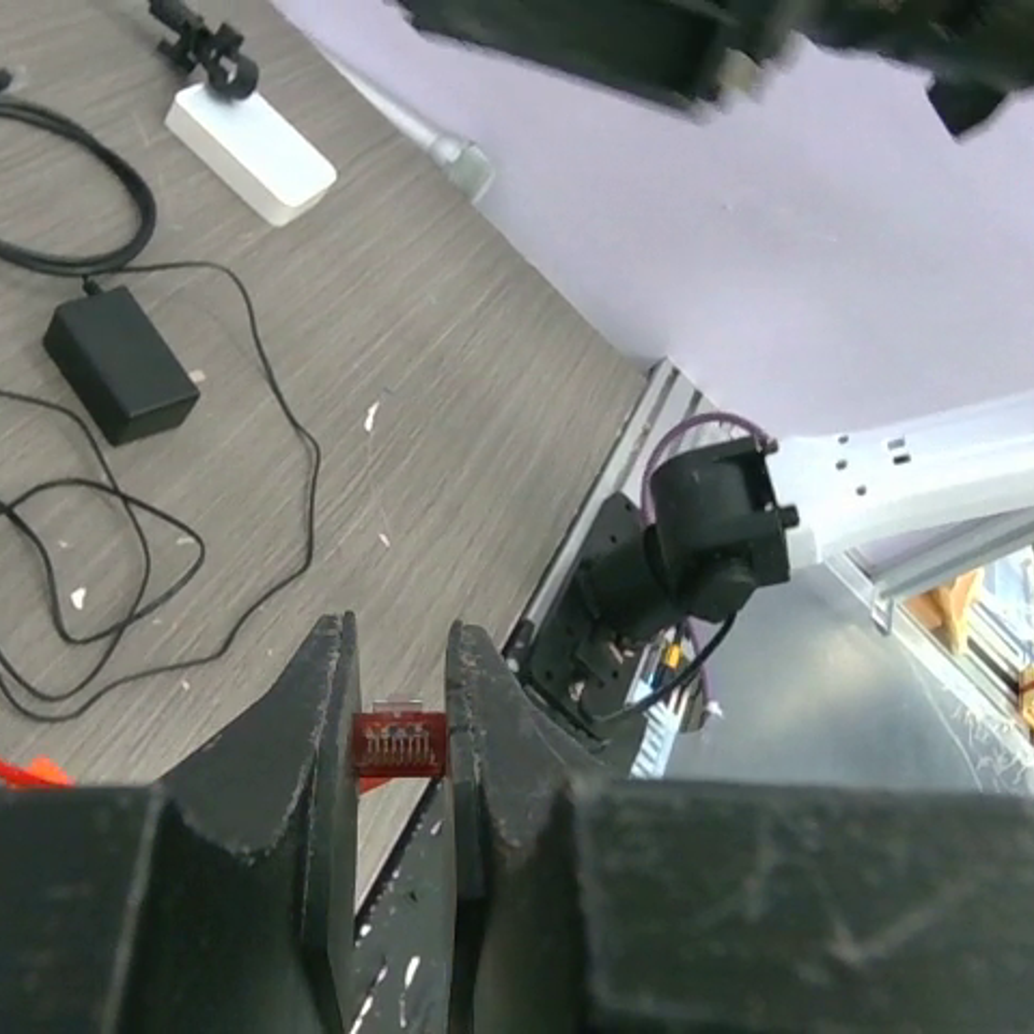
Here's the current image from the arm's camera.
Side to side, the width of the small black adapter is about 51 mm.
The overall length of the small black adapter works out to 78 mm.
